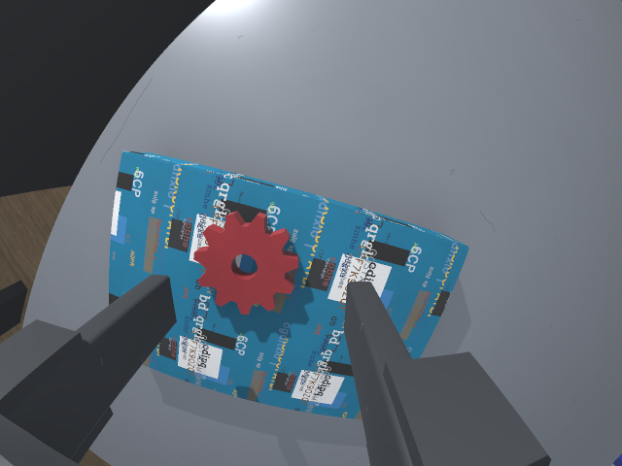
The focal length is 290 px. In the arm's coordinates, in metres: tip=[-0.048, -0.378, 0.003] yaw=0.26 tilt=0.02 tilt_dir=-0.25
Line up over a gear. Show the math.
Gear: at (251, 245)
Where the gripper would land: (263, 281)
Offset right in the image ≈ -0.005 m
Offset up in the image ≈ 0.017 m
Image right, in the arm's axes = (cos(yaw), sin(yaw)) = (cos(0.26), sin(0.26)) = (0.966, 0.257)
Image up, in the arm's axes = (-sin(yaw), cos(yaw)) = (-0.257, 0.966)
Move = offset right · image right + offset up · image up = -0.005 · (0.966, 0.257) + 0.017 · (-0.257, 0.966) = (-0.009, 0.015) m
Goal = tip + move = (-0.048, -0.378) + (-0.009, 0.015) = (-0.057, -0.363) m
Length of the move = √((-0.009)² + 0.015²) = 0.017 m
Lined up already (within 0.02 m)? 0.017 < 0.02, so yes
